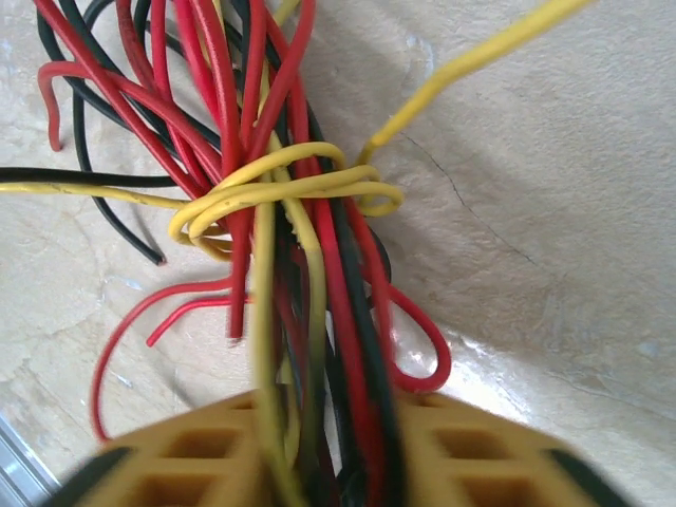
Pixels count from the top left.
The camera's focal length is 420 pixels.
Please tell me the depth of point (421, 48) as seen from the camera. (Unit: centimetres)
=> approx. 10.0 cm
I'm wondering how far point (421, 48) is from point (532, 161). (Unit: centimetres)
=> approx. 3.8 cm
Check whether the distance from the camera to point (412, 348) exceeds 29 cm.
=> no
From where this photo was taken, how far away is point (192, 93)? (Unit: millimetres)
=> approx. 131 mm
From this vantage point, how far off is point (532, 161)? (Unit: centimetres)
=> approx. 9.5 cm
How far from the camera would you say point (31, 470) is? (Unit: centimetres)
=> approx. 23.2 cm
